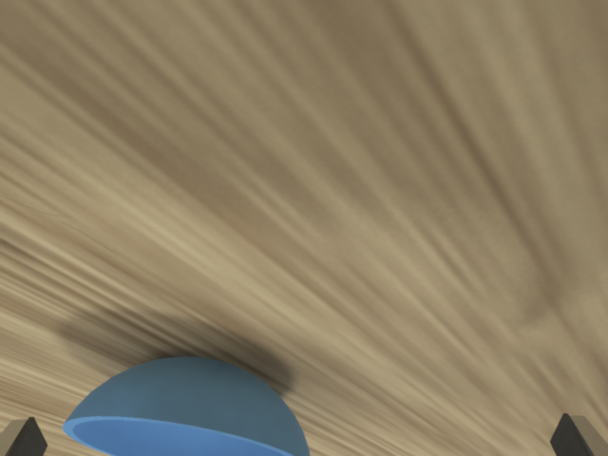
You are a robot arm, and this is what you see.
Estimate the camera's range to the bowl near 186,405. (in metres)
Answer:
Around 0.125 m
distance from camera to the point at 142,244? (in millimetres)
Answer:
Around 104 mm
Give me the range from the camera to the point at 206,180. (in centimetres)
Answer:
Around 8.4 cm
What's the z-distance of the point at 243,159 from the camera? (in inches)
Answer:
Around 3.1 in
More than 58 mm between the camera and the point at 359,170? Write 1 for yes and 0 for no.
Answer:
1
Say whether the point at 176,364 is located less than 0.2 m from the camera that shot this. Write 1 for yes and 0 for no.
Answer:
1
